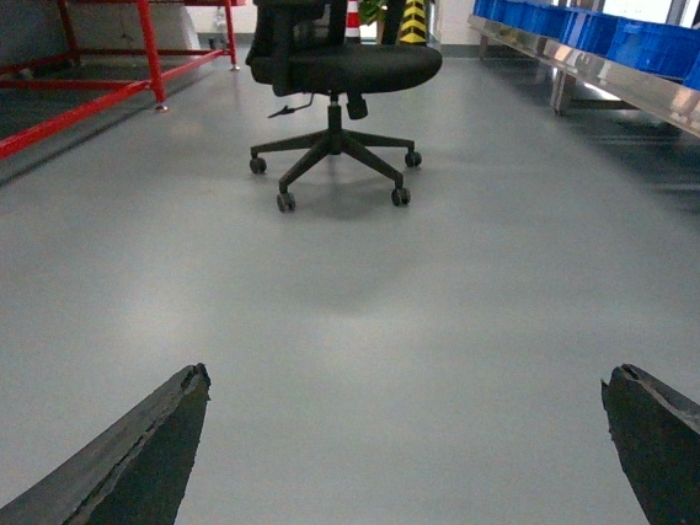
Which is at a greater distance from the camera, pixel (607, 37) or pixel (59, 518)?
1: pixel (59, 518)
2: pixel (607, 37)
Answer: 2
Where along the depth axis is pixel (336, 172), counting from the camera?
1: 11.9 inches
2: 40.4 inches
3: 21.9 inches
4: 74.6 inches
Answer: 4
Using depth, how far is pixel (336, 172) from pixel (103, 448)?
1: 73.1 inches
2: 21.2 inches
3: 135.5 inches
4: 39.4 inches
Answer: 1
whether pixel (399, 230) is farther from the viewer than pixel (103, 448)
1: Yes
2: No
Answer: 1
